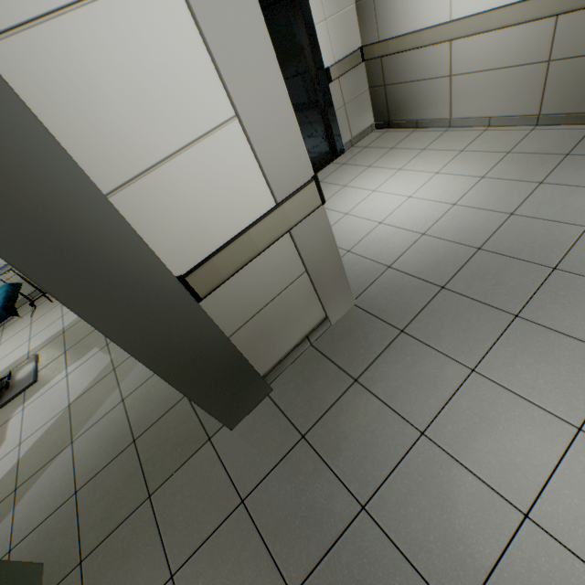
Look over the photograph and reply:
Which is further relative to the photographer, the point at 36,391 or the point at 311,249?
the point at 36,391

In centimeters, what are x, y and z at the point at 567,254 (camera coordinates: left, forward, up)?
(-194, 207, 27)

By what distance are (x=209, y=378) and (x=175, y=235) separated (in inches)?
34.6

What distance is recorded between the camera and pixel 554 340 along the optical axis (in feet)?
5.65

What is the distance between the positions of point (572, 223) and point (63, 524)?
431cm

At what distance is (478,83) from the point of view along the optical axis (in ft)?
11.3

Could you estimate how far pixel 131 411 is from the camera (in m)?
2.54

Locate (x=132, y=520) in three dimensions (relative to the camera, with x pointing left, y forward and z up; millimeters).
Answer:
(1028, 1885, -1470)

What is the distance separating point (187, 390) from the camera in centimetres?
171

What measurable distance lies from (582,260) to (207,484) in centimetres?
292

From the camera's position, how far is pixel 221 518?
171 centimetres

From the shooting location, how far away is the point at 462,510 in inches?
53.7

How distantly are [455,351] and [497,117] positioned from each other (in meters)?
3.30

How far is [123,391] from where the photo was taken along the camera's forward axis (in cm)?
274

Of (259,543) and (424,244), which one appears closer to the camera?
(259,543)

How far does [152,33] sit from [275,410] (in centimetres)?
207

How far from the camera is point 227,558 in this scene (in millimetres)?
1564

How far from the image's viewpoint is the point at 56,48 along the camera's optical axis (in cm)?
95

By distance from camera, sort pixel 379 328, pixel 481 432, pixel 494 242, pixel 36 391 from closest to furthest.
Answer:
pixel 481 432
pixel 379 328
pixel 494 242
pixel 36 391

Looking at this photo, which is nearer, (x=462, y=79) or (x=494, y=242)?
(x=494, y=242)

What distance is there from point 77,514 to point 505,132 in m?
5.44

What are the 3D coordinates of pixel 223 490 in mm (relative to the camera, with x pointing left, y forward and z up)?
(428, 1812, -1226)

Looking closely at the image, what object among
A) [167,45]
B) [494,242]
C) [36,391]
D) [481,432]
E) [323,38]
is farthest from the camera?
[323,38]
